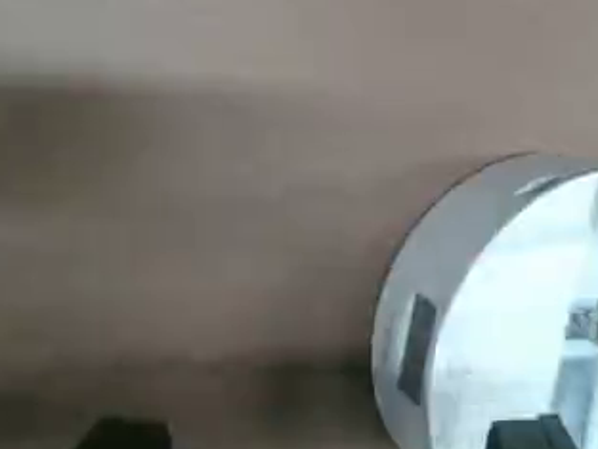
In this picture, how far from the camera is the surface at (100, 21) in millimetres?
183 millimeters
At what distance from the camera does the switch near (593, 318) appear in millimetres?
218 millimeters
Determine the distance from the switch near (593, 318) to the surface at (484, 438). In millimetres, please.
52 millimeters
